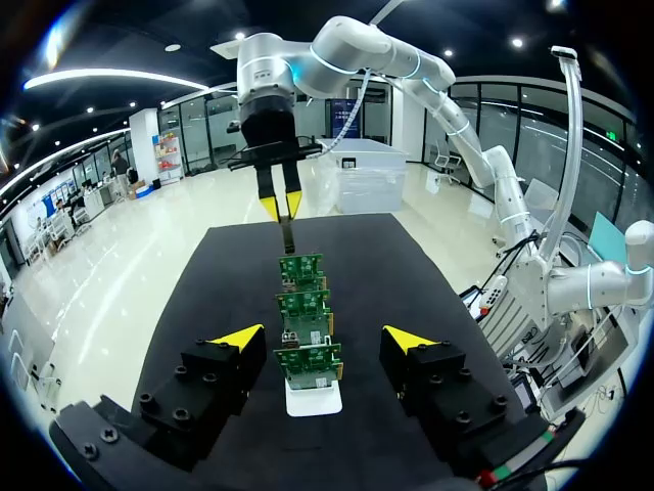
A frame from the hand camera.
Q: The point at [409, 340] or the point at [321, 229]: which one is nearer the camera?
A: The point at [409, 340].
Q: The point at [255, 403] or the point at [202, 122], farther from camera?
A: The point at [202, 122].
Q: Tell me the distance from the viewpoint to the point at [174, 103]. Round it. Don't use digits.
A: Three hundred sixty-nine centimetres.
